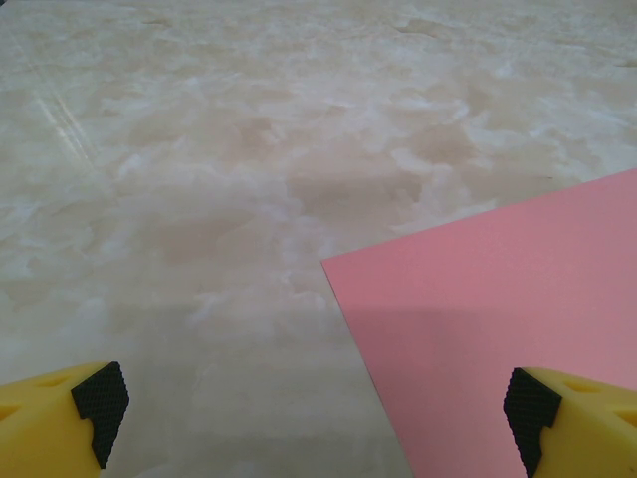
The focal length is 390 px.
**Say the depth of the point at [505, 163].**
approx. 0.219 m

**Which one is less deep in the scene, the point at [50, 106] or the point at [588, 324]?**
the point at [588, 324]

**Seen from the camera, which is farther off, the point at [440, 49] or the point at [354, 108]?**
the point at [440, 49]

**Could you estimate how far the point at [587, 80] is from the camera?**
approx. 0.268 m

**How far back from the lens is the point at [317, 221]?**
approx. 0.195 m

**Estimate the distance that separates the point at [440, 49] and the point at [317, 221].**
approx. 0.193 m

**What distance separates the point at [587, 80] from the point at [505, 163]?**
approx. 0.117 m

